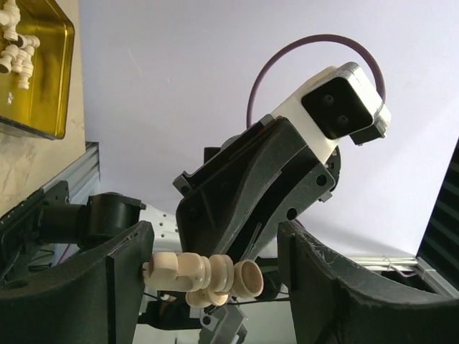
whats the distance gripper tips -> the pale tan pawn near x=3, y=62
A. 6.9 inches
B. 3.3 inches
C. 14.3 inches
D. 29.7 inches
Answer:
C
